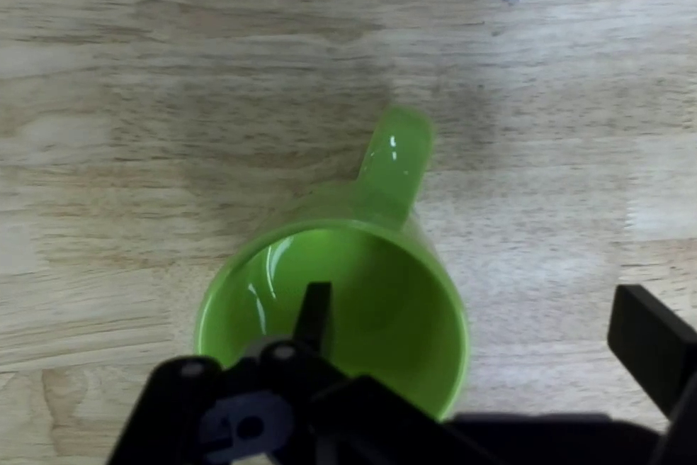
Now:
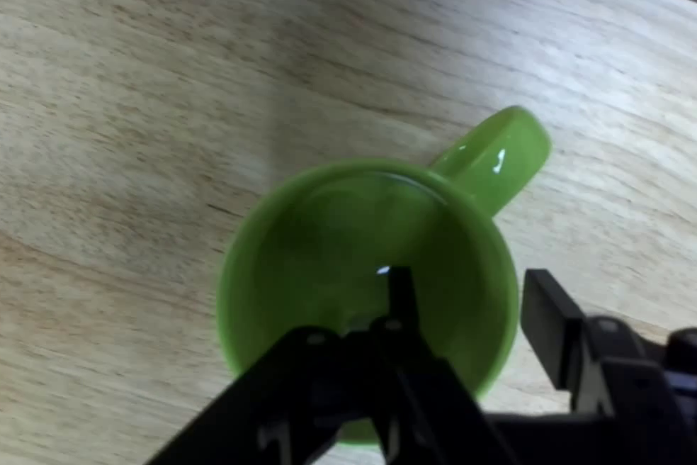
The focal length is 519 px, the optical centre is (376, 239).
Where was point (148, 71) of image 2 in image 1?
[544, 173]
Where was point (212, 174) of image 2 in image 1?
[619, 238]
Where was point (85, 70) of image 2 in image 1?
[489, 193]
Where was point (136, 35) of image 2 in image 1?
[526, 147]
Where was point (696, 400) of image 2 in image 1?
on the gripper
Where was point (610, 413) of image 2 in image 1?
on the gripper
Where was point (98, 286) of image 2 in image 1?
[540, 366]
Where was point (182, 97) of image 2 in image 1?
[578, 183]
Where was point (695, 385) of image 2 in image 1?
on the gripper
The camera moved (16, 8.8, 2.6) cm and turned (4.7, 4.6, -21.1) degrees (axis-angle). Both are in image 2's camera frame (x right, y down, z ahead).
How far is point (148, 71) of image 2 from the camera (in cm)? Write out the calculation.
In image 1: (544, 173)
Lens distortion: small
Without the rotation = (544, 173) rotated by (-4.7, -4.6, 21.1) degrees = (504, 272)
Parallax in x = 504 - 148 = 356 px
Pixels from centre = 504 - 376 = 128 px
Depth = (focal length * move right - pixels from centre * move ahead) / parallax = (519 * 16 - 128 * 2.6) / 356 = (8304 - 332.8) / 356 = 7971.2 / 356 = 22.4 cm
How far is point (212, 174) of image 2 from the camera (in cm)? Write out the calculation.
In image 1: (619, 238)
Lens distortion: small
Without the rotation = (619, 238) rotated by (-4.7, -4.6, 21.1) degrees = (550, 357)
Parallax in x = 550 - 212 = 338 px
Pixels from centre = 550 - 376 = 174 px
Depth = (focal length * move right - pixels from centre * move ahead) / parallax = (519 * 16 - 174 * 2.6) / 338 = (8304 - 452.4) / 338 = 7851.6 / 338 = 23.2 cm
